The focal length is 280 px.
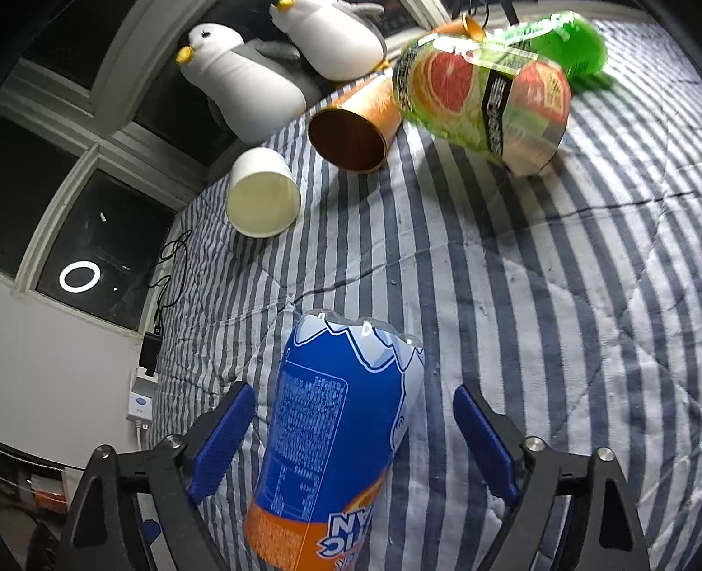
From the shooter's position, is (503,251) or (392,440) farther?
(503,251)

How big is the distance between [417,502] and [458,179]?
0.659 feet

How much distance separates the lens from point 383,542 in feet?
0.342

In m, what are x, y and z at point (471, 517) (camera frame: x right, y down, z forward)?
(0.058, 0.109, 0.089)

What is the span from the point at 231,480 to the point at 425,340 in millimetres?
211

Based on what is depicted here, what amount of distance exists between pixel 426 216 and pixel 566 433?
0.154 meters

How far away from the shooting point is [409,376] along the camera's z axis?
10.7 centimetres

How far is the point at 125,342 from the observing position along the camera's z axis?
446mm

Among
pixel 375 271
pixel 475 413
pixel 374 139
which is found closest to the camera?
pixel 475 413

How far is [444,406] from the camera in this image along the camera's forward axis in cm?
12.5

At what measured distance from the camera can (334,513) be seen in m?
0.085

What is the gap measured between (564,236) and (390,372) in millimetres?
120

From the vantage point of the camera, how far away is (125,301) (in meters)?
0.507

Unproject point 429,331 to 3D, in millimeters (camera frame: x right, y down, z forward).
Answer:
(43, 25, 146)

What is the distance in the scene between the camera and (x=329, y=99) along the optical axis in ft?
1.143

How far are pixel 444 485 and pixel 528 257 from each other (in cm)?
12.6

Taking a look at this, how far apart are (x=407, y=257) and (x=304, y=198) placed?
0.151 meters

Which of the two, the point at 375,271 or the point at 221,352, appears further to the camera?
the point at 221,352

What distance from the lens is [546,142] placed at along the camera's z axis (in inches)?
4.69

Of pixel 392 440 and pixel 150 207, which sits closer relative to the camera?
pixel 392 440

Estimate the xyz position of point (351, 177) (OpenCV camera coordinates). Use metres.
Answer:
(0.001, -0.100, 0.245)

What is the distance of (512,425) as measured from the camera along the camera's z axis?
7.3 cm

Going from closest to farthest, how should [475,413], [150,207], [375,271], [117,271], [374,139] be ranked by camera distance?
[475,413], [375,271], [374,139], [117,271], [150,207]
